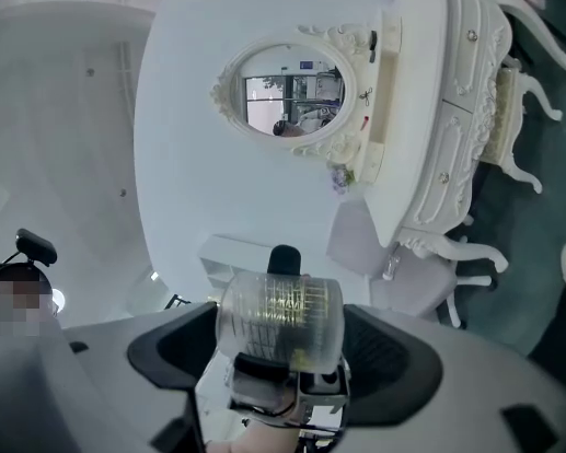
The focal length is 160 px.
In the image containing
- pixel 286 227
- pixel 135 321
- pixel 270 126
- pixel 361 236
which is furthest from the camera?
pixel 286 227

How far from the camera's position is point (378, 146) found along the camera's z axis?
1.931 feet

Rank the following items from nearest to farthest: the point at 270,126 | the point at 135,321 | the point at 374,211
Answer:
the point at 135,321 → the point at 374,211 → the point at 270,126

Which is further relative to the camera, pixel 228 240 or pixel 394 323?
pixel 228 240

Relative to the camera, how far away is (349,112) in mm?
616

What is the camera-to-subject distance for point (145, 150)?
1.036 meters

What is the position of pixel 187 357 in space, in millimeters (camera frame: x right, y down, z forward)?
(-51, 72, 68)

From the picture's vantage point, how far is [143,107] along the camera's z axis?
0.815 m

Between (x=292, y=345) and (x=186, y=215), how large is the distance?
60.52 inches

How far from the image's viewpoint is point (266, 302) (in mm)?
94

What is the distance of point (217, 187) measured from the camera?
1.092 m

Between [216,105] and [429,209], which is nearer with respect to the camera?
[429,209]

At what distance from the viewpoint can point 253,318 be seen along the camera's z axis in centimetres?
9.1

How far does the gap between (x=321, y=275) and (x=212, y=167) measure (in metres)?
1.133

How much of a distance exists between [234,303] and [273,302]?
0.024m

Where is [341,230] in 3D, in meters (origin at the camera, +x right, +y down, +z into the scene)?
(0.359, 0.024, 0.994)

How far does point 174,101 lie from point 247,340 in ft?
4.154

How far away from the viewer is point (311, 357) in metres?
0.089

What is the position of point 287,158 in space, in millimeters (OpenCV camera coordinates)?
(25, -370, 856)

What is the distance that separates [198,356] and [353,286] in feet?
4.578

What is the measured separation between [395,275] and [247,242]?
3.670 feet

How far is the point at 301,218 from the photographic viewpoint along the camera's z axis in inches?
42.53
